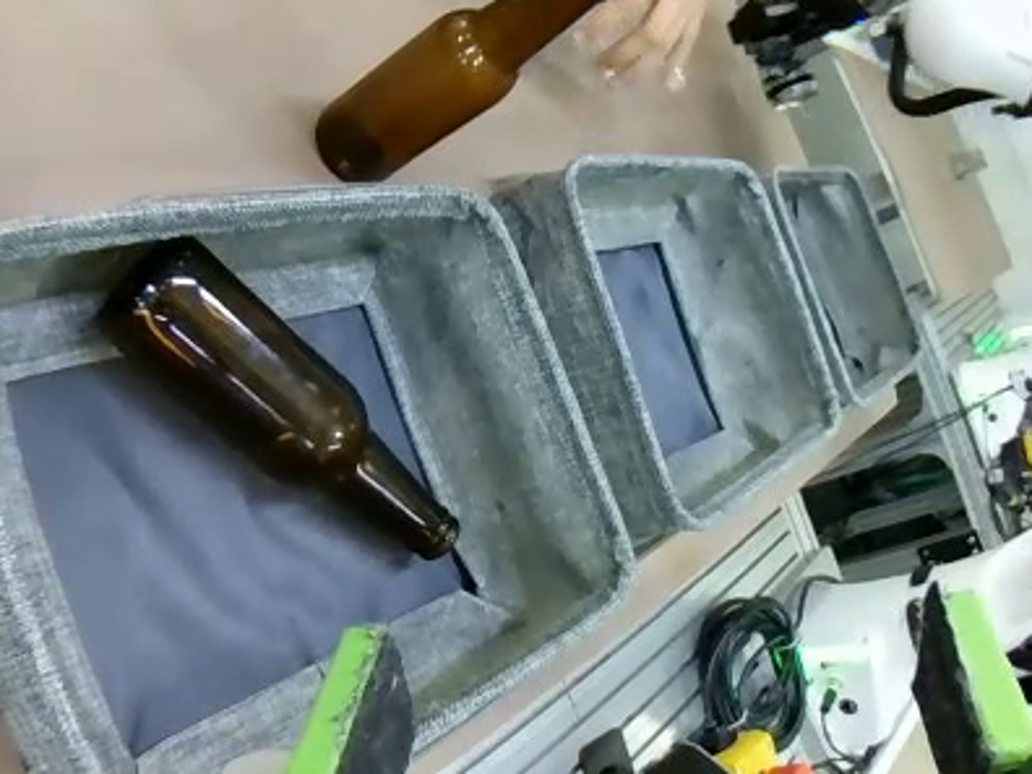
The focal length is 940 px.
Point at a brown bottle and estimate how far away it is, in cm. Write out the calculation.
Location: (452, 74)
Edges: (435, 20), (498, 100)
Size in the image = √((498 − 435)² + (100 − 20)²) = 102 px
Physical size ≈ 5.2 cm
Depth = focal length × physical size / size in the image = 940 × 5.2 / 102 = 47.9 cm
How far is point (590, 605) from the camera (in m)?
0.45
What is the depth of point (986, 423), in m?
1.86
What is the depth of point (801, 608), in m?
1.00
